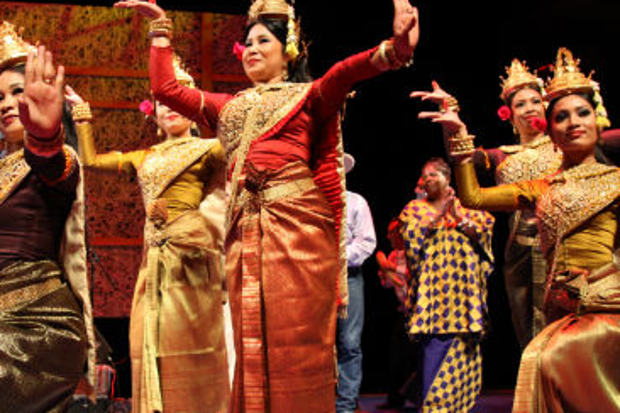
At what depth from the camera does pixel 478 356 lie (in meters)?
5.35

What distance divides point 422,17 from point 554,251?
14.8 feet

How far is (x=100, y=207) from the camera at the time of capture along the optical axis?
732cm

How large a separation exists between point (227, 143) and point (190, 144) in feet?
2.92

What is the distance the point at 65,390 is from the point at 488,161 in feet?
10.6

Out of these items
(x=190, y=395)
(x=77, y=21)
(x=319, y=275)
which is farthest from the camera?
(x=77, y=21)

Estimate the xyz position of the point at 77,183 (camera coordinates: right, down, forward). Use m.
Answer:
(-0.75, -0.07, 2.41)

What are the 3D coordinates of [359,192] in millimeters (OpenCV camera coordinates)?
(499, -143, 7774)

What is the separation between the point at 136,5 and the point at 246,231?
3.04ft

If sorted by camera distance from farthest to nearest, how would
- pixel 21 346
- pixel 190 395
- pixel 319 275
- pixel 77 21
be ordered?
pixel 77 21 → pixel 190 395 → pixel 319 275 → pixel 21 346

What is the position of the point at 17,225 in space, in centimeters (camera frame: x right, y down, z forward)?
(-93, 6, 235)

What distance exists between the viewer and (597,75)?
272 inches

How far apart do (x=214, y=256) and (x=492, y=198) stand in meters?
1.30

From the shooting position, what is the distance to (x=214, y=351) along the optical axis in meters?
3.46

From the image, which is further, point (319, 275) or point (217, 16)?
point (217, 16)

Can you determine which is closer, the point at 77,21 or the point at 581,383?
the point at 581,383

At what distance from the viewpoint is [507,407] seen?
628 centimetres

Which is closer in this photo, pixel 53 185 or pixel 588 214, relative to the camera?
pixel 53 185

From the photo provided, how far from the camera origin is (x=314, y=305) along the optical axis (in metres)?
2.65

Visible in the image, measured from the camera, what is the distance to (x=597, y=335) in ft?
9.44

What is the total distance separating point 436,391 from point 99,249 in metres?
3.68

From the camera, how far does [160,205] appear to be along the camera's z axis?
11.7 ft

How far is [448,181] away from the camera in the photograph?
5748 millimetres
